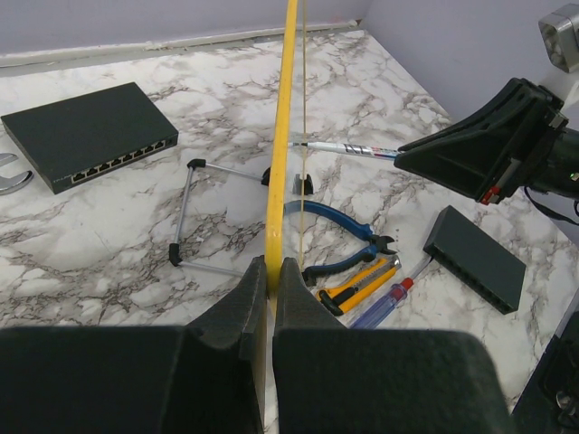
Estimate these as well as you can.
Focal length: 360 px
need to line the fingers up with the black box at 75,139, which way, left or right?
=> Left.
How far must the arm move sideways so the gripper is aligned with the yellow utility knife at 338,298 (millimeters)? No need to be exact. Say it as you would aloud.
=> Sixty-two millimetres right.
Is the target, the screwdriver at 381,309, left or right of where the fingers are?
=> Right.
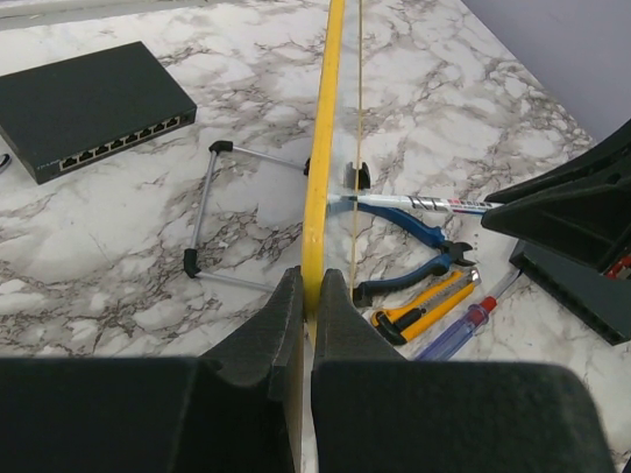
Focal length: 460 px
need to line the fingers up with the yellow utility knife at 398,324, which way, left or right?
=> Right.
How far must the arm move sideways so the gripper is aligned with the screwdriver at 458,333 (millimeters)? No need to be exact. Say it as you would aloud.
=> One hundred twenty-five millimetres right.
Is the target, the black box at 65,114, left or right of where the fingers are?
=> Left.
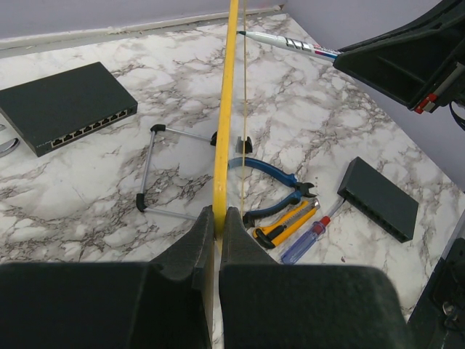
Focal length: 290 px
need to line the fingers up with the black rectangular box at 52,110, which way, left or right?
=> Left.
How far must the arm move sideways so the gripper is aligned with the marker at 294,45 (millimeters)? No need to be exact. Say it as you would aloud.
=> Sixty-one millimetres right.
